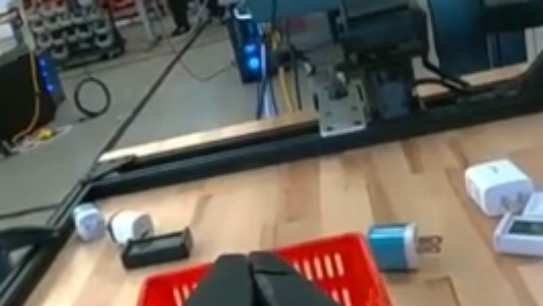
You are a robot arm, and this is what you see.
Looking at this photo, would you say the point at (515, 154) is nearer to the camera than the point at (454, 11)? True or false? Answer: True
Can you see whether the point at (96, 111) or the point at (127, 62) is farther from the camera? Answer: point at (127, 62)
Depth to the point at (441, 221), please. (Unit: cm) Leave out the unit. Answer: 55.3
